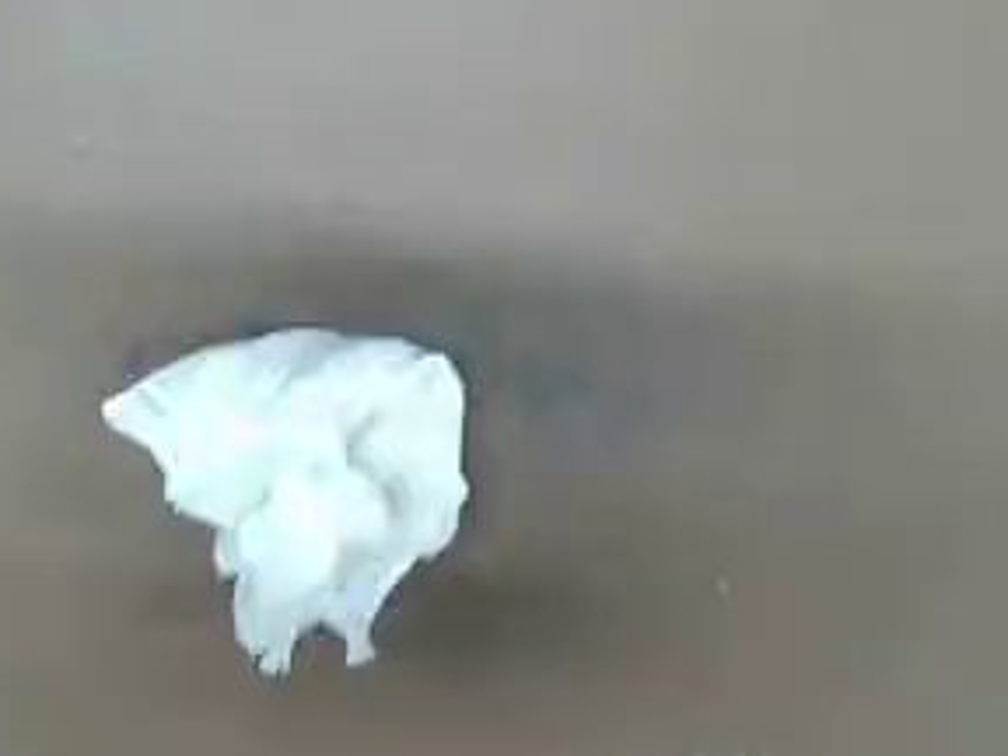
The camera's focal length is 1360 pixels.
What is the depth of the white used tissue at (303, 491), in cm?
31.4
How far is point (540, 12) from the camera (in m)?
0.324
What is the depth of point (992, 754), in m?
0.359
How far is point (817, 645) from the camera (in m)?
0.353
